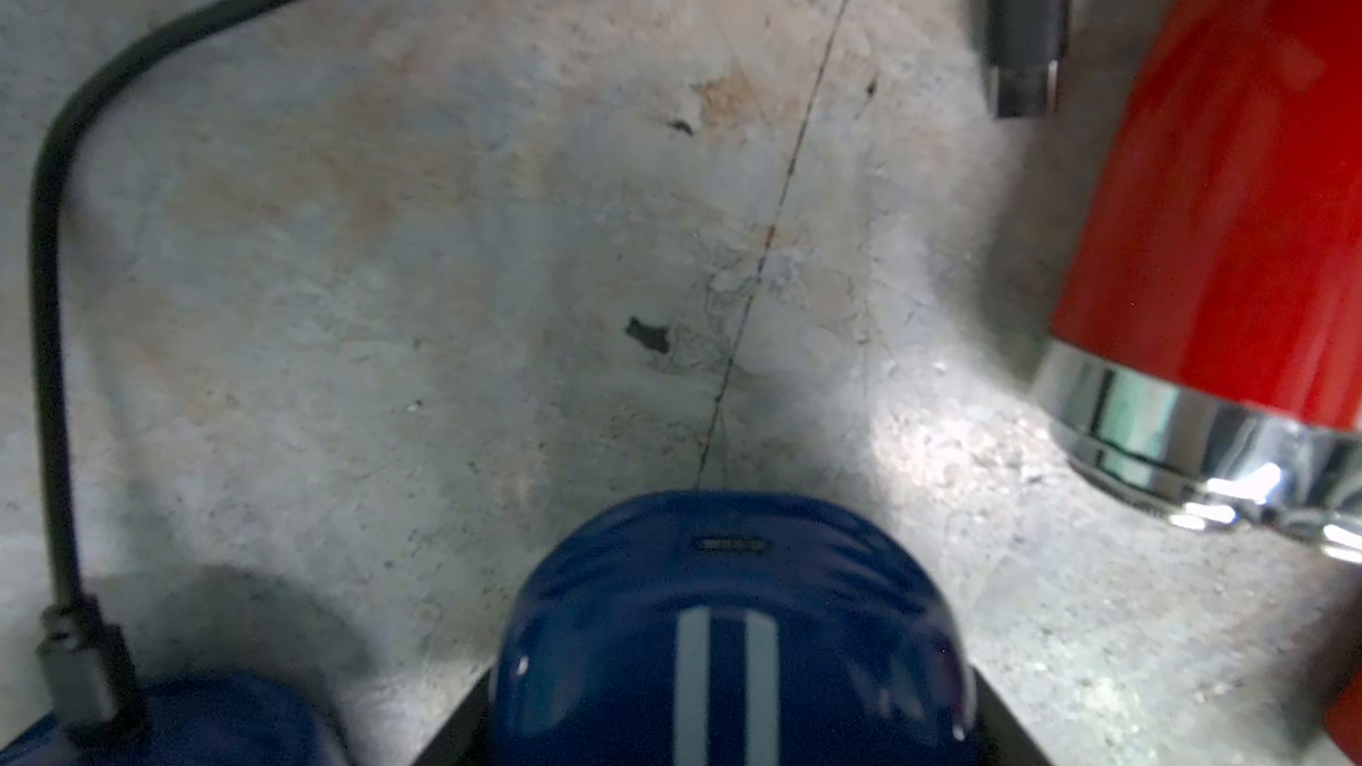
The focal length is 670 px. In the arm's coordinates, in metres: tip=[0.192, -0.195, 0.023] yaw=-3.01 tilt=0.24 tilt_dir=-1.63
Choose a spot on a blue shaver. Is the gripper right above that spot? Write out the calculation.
Blue shaver: pixel (727, 736)
Where the gripper would land: (726, 607)
Offset right in the image ~ -0.002 m
Offset up in the image ~ 0.018 m (measured parallel to the ground, though from here the point appears below the landing spot)
Image right, in the arm's axes = (cos(yaw), sin(yaw)) = (cos(-3.01), sin(-3.01)) = (-0.991, -0.131)
Image up, in the arm's axes = (-sin(yaw), cos(yaw)) = (0.131, -0.991)
Move = offset right * image right + offset up * image up = -0.002 * (-0.991, -0.131) + 0.018 * (0.131, -0.991) = (0.004, -0.018) m
Target = tip + move = (0.192, -0.195) + (0.004, -0.018) = (0.196, -0.213) m
Length of the move = sqrt(0.004**2 + (-0.018)**2) = 0.018 m
Lined up (within 0.02 m)? 0.018 < 0.02, so yes
